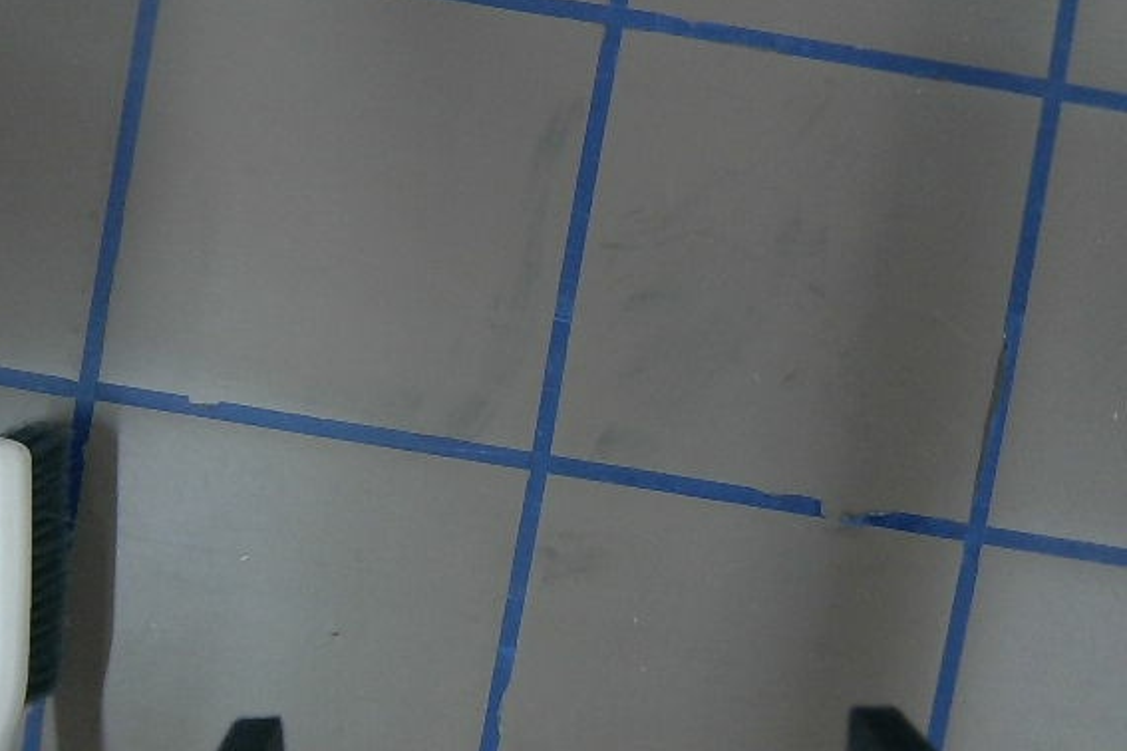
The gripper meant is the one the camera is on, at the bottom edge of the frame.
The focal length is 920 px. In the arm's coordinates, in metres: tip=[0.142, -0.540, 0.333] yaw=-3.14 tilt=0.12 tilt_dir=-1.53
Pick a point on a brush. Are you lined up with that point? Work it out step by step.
Brush: pixel (10, 479)
Going straight down, the gripper lands at: (523, 523)
Error right in the picture ~ -0.244 m
Error up in the picture ~ 0.030 m
Picture right, in the arm's axes = (cos(yaw), sin(yaw)) = (cos(-3.14), sin(-3.14)) = (-1.000, -0.002)
Picture up, in the arm's axes = (-sin(yaw), cos(yaw)) = (0.002, -1.000)
Move = error right * picture right + error up * picture up = -0.244 * (-1.000, -0.002) + 0.030 * (0.002, -1.000) = (0.244, -0.030) m
Goal = tip + move = (0.142, -0.540) + (0.244, -0.030) = (0.386, -0.570) m
Length of the move = sqrt(0.244**2 + (-0.030)**2) = 0.246 m
Lined up (within 0.02 m)? 0.246 >= 0.02, so no
